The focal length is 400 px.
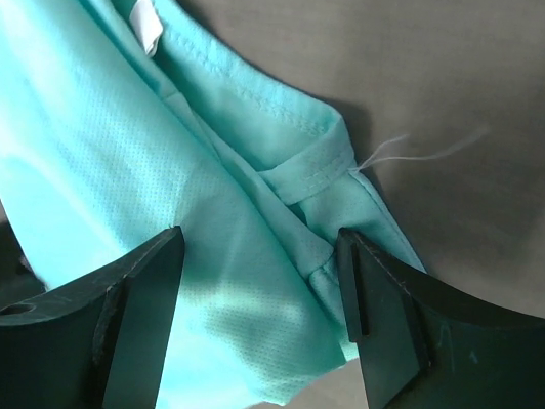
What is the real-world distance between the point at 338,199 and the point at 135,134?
7.7cm

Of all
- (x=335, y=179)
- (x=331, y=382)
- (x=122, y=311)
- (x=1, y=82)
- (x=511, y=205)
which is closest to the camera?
(x=122, y=311)

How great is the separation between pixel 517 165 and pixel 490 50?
0.032 m

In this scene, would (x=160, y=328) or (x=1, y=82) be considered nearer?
(x=160, y=328)

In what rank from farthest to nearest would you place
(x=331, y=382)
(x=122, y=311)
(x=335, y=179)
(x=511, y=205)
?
1. (x=331, y=382)
2. (x=335, y=179)
3. (x=511, y=205)
4. (x=122, y=311)

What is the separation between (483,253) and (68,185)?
0.497ft

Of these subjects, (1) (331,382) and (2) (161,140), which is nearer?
(2) (161,140)

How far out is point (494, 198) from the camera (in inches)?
4.66

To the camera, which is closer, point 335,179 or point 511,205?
point 511,205

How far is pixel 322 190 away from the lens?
0.461 feet

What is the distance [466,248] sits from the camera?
0.423 feet

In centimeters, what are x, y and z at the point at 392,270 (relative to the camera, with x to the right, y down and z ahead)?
(3.0, 1.6, 10.1)

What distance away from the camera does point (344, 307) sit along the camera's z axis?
0.146 m

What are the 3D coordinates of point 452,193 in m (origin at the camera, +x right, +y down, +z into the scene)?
(0.056, -0.004, 0.125)

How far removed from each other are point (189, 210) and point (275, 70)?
0.197ft

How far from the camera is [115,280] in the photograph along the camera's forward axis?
9.2 cm

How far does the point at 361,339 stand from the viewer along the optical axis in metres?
0.123

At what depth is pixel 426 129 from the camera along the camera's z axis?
122 millimetres

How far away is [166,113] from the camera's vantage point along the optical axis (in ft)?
0.489

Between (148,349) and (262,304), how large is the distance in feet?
0.144

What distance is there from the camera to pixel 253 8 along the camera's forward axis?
0.465 feet

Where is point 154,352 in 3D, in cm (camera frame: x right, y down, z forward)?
(-3.3, 4.2, 11.4)

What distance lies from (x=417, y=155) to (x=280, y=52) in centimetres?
6.0
